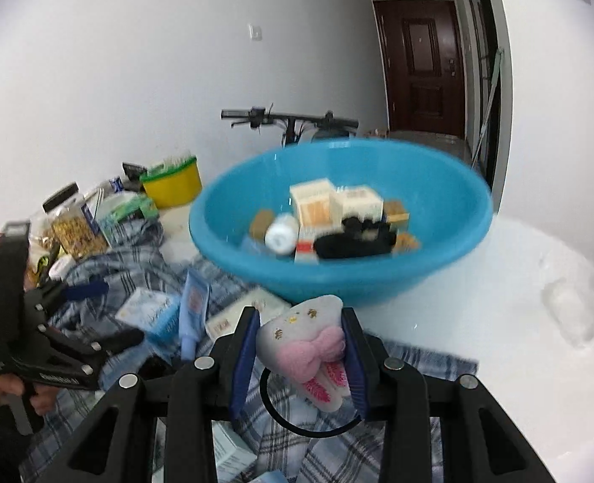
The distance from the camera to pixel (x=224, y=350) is 0.084m.
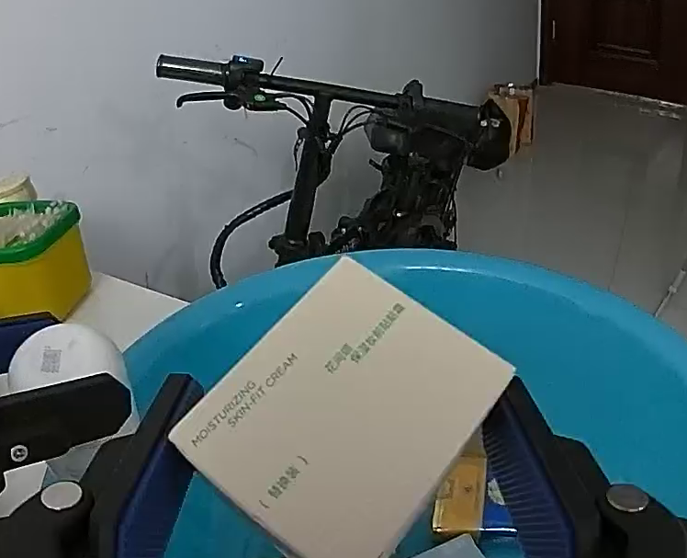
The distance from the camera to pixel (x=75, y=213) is 0.487m.
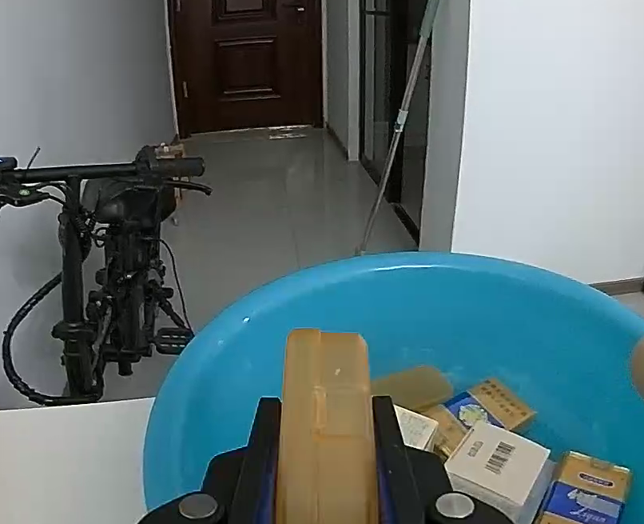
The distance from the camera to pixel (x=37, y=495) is 0.288m.
